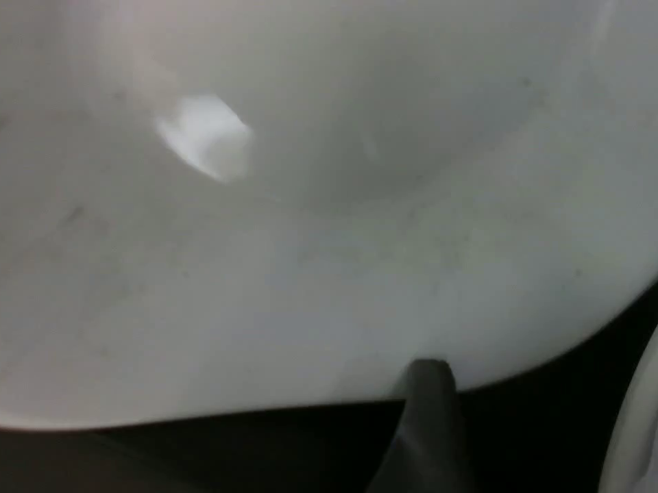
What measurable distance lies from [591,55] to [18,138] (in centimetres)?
10.5

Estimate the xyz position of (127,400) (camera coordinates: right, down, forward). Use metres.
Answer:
(-0.033, 0.025, 0.103)

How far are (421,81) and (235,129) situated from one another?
3.8cm

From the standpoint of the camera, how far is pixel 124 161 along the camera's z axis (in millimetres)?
118

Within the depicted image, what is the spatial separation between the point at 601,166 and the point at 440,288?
3.8 cm

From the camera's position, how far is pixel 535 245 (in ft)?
0.374

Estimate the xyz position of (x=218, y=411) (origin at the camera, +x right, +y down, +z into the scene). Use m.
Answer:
(-0.019, 0.028, 0.105)

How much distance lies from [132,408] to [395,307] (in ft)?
0.156

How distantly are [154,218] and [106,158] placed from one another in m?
0.014

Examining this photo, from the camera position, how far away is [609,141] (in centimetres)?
11.4

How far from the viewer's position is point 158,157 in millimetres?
120

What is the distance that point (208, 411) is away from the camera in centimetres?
10.5

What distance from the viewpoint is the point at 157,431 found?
108 mm

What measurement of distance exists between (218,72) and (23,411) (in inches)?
2.72

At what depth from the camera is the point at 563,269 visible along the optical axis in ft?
0.372

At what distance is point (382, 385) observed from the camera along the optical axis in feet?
0.346

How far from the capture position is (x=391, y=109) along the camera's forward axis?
0.121 metres

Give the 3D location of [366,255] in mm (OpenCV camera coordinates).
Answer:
(7, 2, 116)
